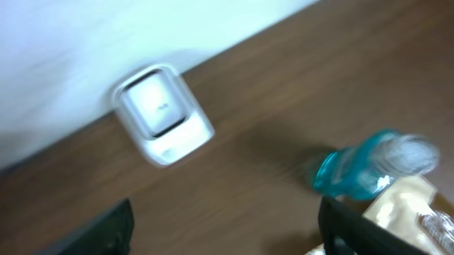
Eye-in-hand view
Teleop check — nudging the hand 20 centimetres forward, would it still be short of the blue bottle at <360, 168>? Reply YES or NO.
NO
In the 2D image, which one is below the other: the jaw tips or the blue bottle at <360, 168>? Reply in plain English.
The jaw tips appear below the blue bottle at <360, 168> in the 2D image.
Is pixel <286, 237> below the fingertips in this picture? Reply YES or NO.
YES.
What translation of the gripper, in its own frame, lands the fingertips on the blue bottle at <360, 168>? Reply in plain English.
The gripper should go 12.6 centimetres right, 5.8 centimetres down and 10.8 centimetres forward.
